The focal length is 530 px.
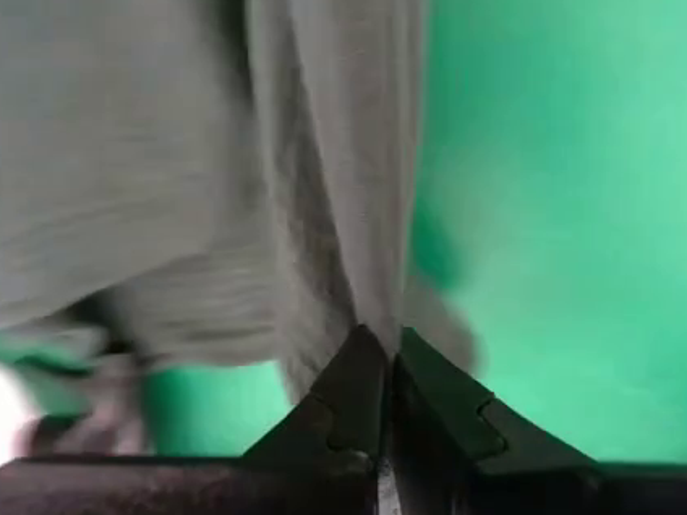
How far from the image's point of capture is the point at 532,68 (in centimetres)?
16.7

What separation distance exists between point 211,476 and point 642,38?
178mm

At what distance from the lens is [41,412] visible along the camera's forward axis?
249 millimetres

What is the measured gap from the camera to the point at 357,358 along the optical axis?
8.7 cm

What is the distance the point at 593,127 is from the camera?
0.172m

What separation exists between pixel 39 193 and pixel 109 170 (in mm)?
33

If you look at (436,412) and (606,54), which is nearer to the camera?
(436,412)

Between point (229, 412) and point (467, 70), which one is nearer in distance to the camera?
point (467, 70)

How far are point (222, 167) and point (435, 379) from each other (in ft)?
0.430

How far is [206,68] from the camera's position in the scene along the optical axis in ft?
0.568

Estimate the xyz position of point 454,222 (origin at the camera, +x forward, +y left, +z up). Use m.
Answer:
(0.192, -0.040, 0.012)

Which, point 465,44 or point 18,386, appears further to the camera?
point 18,386

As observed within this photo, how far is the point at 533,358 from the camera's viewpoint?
210 mm

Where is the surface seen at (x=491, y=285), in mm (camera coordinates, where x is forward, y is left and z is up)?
(200, -55, -11)

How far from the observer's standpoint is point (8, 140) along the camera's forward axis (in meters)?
0.192

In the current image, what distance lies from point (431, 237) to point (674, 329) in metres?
0.095

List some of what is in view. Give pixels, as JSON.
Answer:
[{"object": "green garment", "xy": [337, 272]}]

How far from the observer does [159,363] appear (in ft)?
0.754
